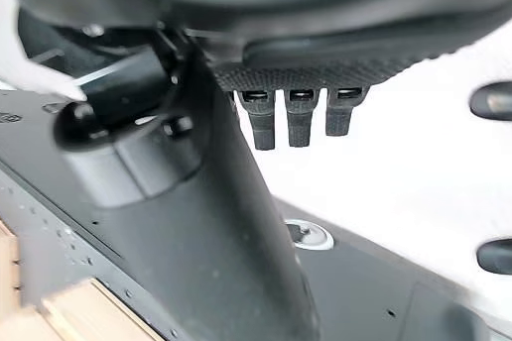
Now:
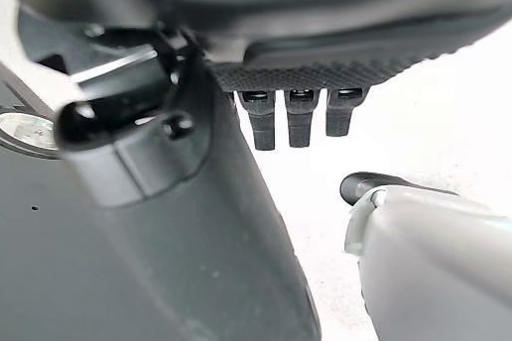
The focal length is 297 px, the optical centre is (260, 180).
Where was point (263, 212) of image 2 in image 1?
on the gripper
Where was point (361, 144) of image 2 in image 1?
hidden
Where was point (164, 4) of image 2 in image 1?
on the gripper
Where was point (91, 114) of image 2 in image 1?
on the gripper
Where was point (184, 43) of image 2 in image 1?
on the gripper
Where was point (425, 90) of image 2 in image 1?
out of view
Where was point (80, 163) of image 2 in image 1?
on the gripper
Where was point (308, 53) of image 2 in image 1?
on the gripper
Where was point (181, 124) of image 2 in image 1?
on the gripper
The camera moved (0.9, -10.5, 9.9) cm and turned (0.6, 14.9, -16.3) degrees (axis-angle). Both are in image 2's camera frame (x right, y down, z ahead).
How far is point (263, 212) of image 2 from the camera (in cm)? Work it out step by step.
In image 1: it moves with the camera, so can't triangulate
Depth: about 7.3 cm
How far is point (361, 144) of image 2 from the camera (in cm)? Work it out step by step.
In image 1: hidden, so can't triangulate
Depth: about 52.5 cm
